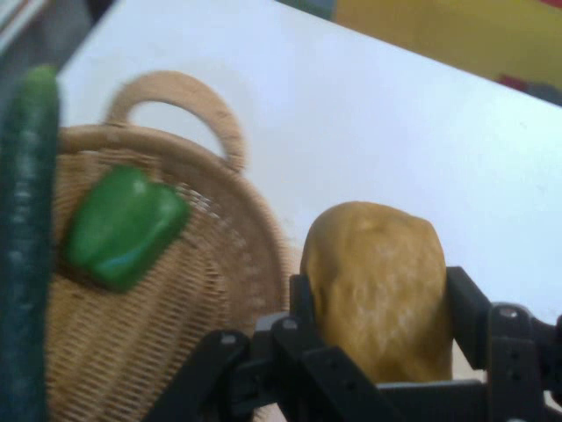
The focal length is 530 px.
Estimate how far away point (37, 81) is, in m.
0.353
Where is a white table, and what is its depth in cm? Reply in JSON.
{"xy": [369, 114], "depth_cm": 49.7}
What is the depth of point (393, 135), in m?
0.490
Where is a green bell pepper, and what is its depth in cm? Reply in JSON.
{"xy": [123, 227], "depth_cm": 36.6}
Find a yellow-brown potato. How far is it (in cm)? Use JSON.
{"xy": [380, 287], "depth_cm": 16.4}
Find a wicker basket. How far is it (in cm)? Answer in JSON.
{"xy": [219, 263], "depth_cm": 42.2}
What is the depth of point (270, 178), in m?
0.462
